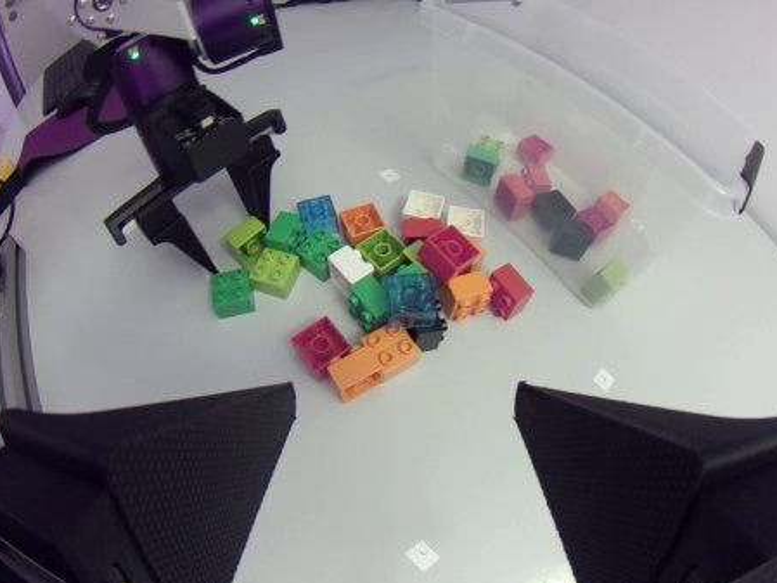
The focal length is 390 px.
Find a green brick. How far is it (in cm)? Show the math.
Pixel: (274, 275)
Edges: (267, 293), (281, 252)
Size in pixels = √((281 - 267)² + (293 - 252)²) = 43 px
Real size ≈ 3.4 cm
Depth = focal length · real size / size in pixels = 390 · 3.4 / 43 = 30.8 cm
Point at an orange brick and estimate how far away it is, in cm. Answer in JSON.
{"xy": [466, 293], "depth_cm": 28.5}
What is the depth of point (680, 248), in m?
0.382
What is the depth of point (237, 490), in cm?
7.0
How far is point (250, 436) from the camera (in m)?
0.078
